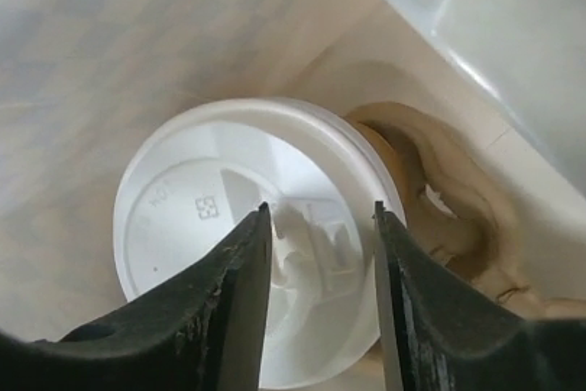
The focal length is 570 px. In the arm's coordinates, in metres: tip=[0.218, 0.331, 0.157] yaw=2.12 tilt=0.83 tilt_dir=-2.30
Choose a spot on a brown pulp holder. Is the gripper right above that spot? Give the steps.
Brown pulp holder: at (450, 200)
Where the gripper would land: (322, 226)
Gap right in the picture ≈ 0.021 m
Gap up in the picture ≈ -0.009 m, ignoring height (the point only appears above the landing spot because of the viewpoint)
Picture right, in the arm's axes = (cos(yaw), sin(yaw)) = (cos(2.12), sin(2.12)) = (-0.522, 0.853)
Picture up, in the arm's axes = (-sin(yaw), cos(yaw)) = (-0.853, -0.522)
Move = gap right · picture right + gap up · picture up = 0.021 · (-0.522, 0.853) + (-0.009) · (-0.853, -0.522) = (-0.003, 0.023) m
New position = tip + move = (0.218, 0.331) + (-0.003, 0.023) = (0.215, 0.354) m
Length of the move = √((-0.003)² + 0.023²) = 0.023 m
Lined up (within 0.02 m)? 0.023 ≥ 0.02, so no
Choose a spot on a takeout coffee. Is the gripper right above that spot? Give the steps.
Takeout coffee: at (190, 207)
Where the gripper would land: (322, 226)
Gap right in the picture ≈ -0.040 m
Gap up in the picture ≈ 0.003 m
Picture right, in the arm's axes = (cos(yaw), sin(yaw)) = (cos(2.12), sin(2.12)) = (-0.522, 0.853)
Picture up, in the arm's axes = (-sin(yaw), cos(yaw)) = (-0.853, -0.522)
Move = gap right · picture right + gap up · picture up = -0.040 · (-0.522, 0.853) + 0.003 · (-0.853, -0.522) = (0.018, -0.036) m
New position = tip + move = (0.218, 0.331) + (0.018, -0.036) = (0.236, 0.295) m
Length of the move = √(0.018² + (-0.036)²) = 0.040 m
Lined up (within 0.02 m)? 0.040 ≥ 0.02, so no
